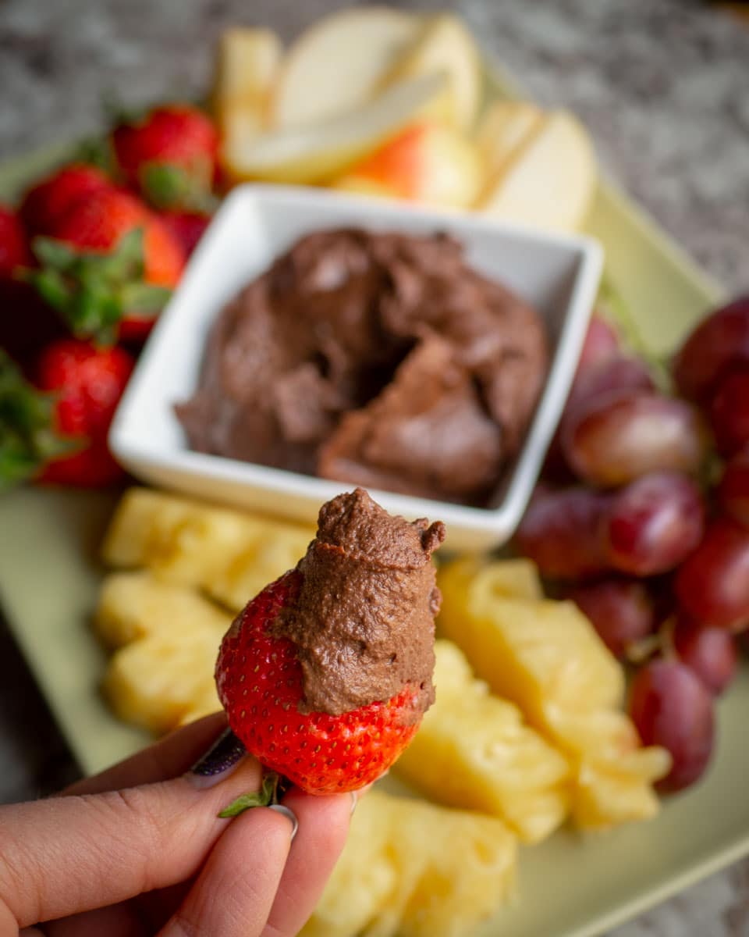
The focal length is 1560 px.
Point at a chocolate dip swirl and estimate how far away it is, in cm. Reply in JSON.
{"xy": [373, 366], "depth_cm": 35.6}
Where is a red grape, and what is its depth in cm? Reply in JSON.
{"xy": [633, 437], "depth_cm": 32.8}
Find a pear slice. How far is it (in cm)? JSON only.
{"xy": [329, 139], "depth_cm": 41.3}
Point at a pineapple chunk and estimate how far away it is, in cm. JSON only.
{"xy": [557, 689], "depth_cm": 31.4}
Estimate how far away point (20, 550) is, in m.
0.359
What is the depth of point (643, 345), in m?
0.399
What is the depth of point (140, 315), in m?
0.375
